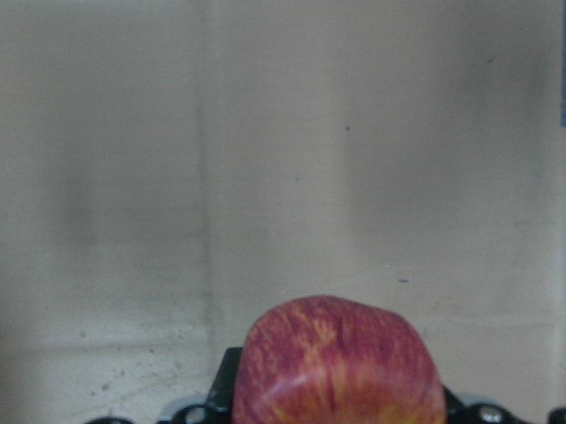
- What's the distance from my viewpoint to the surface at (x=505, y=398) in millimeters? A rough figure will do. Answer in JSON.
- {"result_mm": 312}
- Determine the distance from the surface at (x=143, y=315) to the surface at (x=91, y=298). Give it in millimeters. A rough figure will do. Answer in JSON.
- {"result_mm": 37}
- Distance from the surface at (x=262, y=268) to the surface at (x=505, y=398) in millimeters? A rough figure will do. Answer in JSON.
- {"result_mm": 199}
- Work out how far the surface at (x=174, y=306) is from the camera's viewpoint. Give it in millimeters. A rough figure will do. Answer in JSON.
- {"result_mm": 298}
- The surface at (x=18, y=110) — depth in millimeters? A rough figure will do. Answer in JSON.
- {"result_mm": 286}
